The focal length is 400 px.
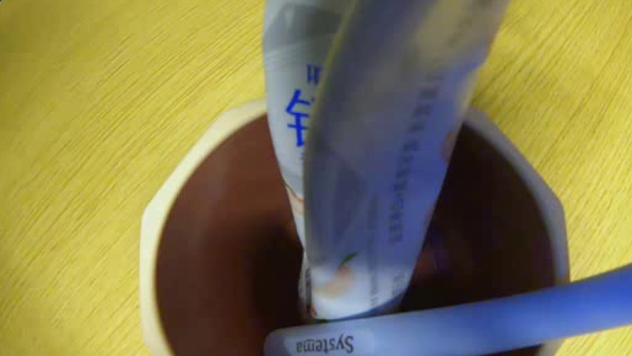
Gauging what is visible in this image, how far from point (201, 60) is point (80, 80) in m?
0.09

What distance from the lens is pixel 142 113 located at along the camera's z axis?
195 mm

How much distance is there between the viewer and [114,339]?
0.16 m

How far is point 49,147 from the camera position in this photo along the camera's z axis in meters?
0.20

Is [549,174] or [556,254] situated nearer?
[556,254]

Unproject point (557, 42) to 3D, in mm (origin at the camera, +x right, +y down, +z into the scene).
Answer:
(137, -92, 183)

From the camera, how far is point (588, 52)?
17.9 centimetres

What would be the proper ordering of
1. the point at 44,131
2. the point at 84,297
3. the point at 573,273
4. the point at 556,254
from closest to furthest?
the point at 556,254 < the point at 573,273 < the point at 84,297 < the point at 44,131

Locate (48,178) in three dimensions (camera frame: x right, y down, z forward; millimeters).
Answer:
(-158, -1, 191)

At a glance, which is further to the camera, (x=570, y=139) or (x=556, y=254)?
(x=570, y=139)

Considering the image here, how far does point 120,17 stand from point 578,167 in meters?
0.29

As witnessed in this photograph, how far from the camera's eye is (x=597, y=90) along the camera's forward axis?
6.77 inches

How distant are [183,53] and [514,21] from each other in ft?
0.63

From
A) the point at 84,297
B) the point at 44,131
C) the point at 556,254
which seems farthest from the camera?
the point at 44,131

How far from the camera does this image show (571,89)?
0.17m

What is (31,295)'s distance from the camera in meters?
0.17

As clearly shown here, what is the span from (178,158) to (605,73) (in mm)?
242

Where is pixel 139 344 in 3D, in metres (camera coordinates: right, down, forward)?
(-0.088, 0.089, 0.159)

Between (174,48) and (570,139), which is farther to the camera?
(174,48)

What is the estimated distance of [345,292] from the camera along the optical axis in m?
0.07

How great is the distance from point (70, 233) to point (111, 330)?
62 mm

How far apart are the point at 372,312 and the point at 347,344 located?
0.034 ft

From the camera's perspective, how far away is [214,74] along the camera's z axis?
7.76 inches
